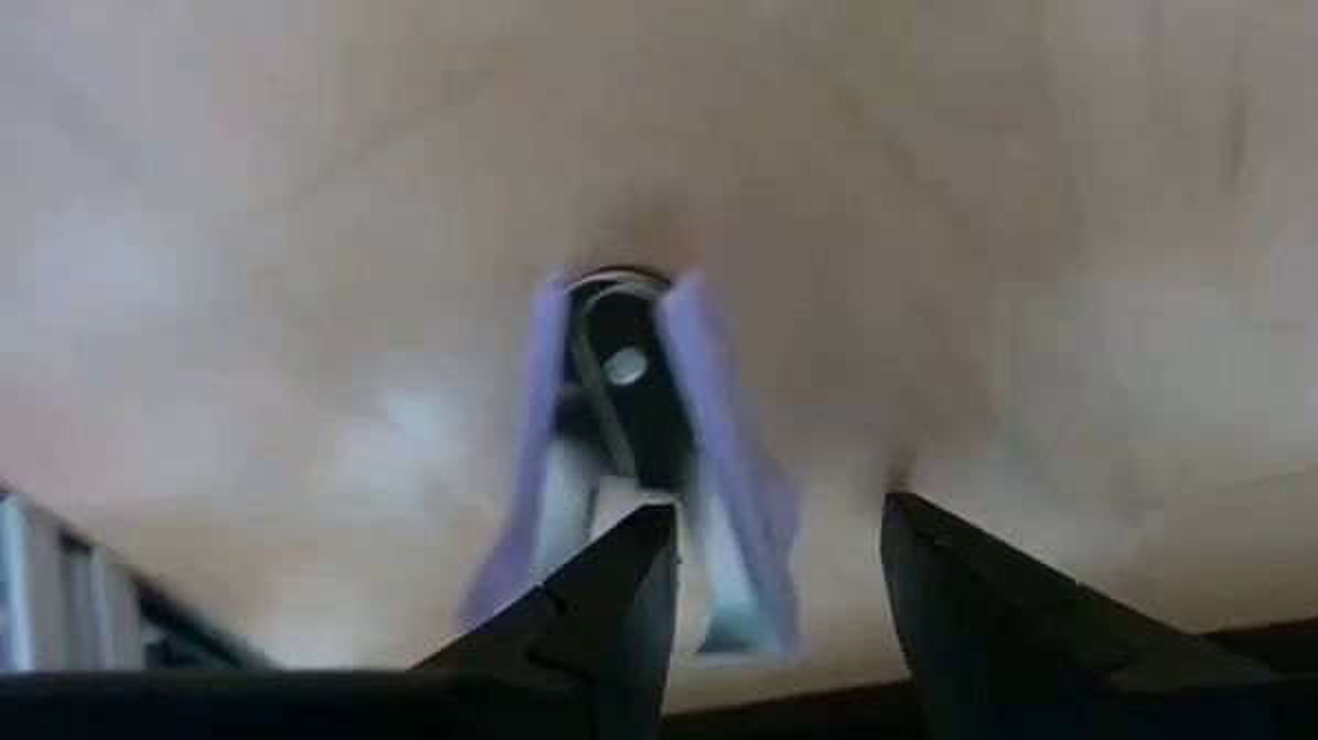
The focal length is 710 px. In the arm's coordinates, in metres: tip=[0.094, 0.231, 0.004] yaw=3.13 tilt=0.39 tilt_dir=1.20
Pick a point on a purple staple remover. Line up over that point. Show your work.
Purple staple remover: at (633, 417)
Spot straight below the gripper: (780, 485)
Gap right in the image ≈ -0.023 m
Gap up in the image ≈ 0.014 m
Image right, in the arm's axes = (cos(yaw), sin(yaw)) = (cos(3.13), sin(3.13)) = (-1.000, 0.012)
Image up, in the arm's axes = (-sin(yaw), cos(yaw)) = (-0.012, -1.000)
Move = gap right × image right + gap up × image up = -0.023 × (-1.000, 0.012) + 0.014 × (-0.012, -1.000) = (0.023, -0.014) m
Target = tip + move = (0.094, 0.231) + (0.023, -0.014) = (0.117, 0.217) m
Distance to move = √(0.023² + (-0.014)²) = 0.027 m
Lined up before moving (within 0.02 m)? 0.027 ≥ 0.02, so no
